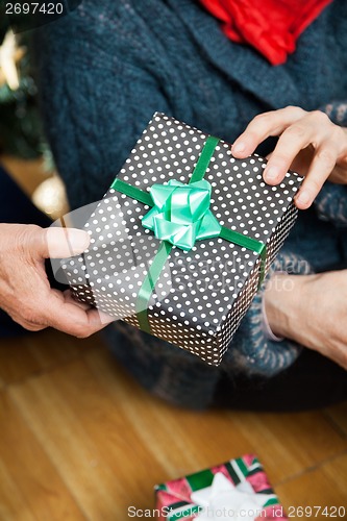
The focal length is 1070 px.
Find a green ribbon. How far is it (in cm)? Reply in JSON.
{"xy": [181, 223], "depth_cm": 109.5}
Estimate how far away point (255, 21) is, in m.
1.374
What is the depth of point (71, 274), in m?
1.118
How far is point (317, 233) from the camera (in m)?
1.487
